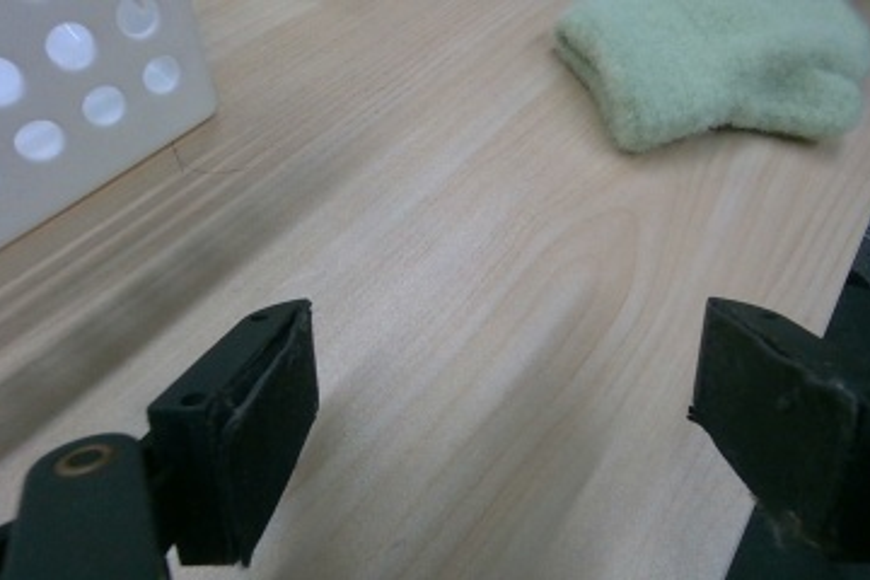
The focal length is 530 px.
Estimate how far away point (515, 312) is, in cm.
13.2
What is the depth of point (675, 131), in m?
0.159
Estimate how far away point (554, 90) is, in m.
0.176
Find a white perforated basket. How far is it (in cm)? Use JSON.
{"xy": [64, 109], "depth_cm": 11.0}
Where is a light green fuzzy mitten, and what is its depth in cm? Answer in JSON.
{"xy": [716, 64], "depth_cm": 16.3}
